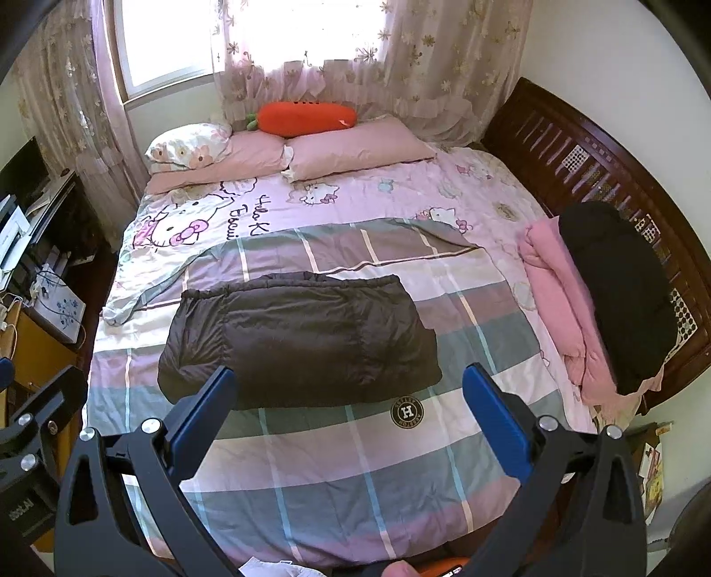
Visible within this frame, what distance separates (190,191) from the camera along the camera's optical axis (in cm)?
99.6

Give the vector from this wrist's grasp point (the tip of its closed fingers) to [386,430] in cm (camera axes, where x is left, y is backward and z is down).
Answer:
(-7.9, -43.4, 27.8)

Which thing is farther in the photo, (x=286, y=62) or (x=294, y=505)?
(x=286, y=62)

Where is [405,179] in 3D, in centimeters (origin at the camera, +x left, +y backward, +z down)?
(-24.3, -114.5, -49.7)

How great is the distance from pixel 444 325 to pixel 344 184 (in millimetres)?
706

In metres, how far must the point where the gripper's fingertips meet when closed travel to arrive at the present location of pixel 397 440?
0.525

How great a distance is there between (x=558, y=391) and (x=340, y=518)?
72.8 centimetres

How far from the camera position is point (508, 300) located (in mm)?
822

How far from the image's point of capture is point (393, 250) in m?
0.894

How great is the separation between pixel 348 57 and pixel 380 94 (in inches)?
11.37

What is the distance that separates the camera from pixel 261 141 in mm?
1099

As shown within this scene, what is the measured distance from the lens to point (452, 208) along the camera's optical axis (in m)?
1.058

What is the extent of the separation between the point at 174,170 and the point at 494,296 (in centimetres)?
137.4

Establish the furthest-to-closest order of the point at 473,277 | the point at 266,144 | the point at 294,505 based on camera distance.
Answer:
1. the point at 266,144
2. the point at 473,277
3. the point at 294,505

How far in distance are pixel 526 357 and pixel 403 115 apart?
136.4cm

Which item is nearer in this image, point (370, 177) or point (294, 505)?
point (294, 505)

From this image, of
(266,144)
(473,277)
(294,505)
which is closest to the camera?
(294,505)

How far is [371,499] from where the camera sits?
467mm

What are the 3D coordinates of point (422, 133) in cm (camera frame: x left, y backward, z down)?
(-42.6, -141.2, -94.3)

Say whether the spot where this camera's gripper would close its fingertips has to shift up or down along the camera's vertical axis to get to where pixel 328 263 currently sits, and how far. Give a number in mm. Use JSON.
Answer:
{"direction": "up", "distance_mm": 122}

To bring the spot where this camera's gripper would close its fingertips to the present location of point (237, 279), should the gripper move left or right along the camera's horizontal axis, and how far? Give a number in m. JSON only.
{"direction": "left", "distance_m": 0.342}

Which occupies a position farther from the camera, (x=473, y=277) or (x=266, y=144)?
(x=266, y=144)

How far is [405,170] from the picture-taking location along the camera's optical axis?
46.61 inches

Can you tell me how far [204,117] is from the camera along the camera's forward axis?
3.512 feet

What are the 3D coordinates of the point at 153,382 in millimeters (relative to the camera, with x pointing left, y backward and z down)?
(526, -565, 243)

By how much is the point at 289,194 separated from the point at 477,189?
0.874 m

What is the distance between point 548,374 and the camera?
2.222 ft
